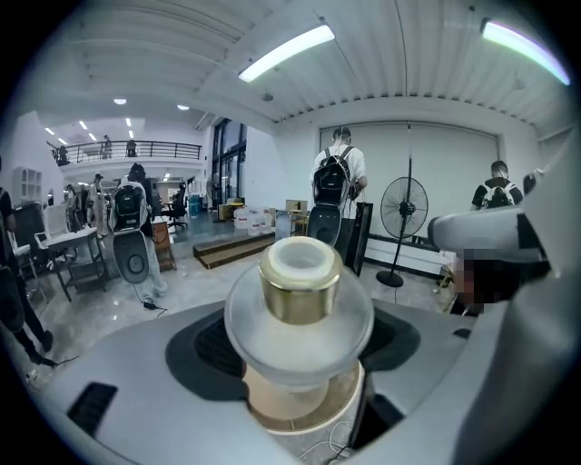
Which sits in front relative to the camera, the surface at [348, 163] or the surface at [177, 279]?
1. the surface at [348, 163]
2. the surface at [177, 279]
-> 1
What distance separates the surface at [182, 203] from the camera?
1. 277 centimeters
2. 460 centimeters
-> 1
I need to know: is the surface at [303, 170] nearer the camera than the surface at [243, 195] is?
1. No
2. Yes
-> 2
